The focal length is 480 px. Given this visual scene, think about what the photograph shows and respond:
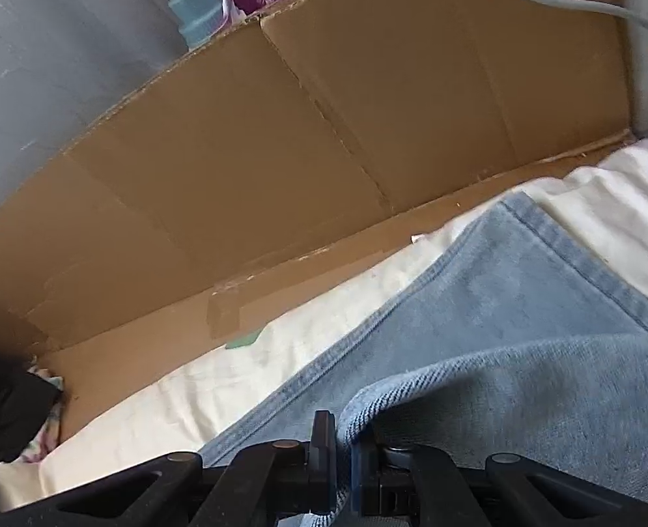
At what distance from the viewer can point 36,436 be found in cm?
50.4

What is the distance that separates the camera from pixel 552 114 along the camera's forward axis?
338 millimetres

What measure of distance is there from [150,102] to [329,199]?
17.3cm

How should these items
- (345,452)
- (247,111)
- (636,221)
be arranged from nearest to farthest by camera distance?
(345,452), (636,221), (247,111)

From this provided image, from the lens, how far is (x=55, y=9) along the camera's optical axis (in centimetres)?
32.1

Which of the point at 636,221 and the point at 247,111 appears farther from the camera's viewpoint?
the point at 247,111

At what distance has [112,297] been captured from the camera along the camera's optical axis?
0.52 m

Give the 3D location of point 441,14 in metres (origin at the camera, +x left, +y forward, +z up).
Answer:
(-0.073, 0.278, 0.163)

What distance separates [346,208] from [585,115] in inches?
8.70

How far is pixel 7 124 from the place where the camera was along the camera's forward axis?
377 mm

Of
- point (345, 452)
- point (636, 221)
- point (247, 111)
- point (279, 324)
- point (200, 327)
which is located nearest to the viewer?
point (345, 452)

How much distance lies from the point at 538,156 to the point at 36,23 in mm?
444

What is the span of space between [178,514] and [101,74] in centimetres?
40.8

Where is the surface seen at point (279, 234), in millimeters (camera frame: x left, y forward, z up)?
(41, 450, 27)

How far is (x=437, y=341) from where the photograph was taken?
1.082 feet

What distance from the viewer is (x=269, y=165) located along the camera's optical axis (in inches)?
15.33

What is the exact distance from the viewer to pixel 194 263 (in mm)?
483

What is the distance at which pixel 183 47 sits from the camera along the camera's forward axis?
1.322 feet

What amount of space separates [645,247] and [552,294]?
0.08 meters

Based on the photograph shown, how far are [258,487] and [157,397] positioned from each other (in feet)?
1.34

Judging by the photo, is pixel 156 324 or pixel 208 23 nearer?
pixel 208 23

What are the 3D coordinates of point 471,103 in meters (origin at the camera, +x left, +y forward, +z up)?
(-0.108, 0.336, 0.121)

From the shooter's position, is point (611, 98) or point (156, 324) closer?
point (611, 98)
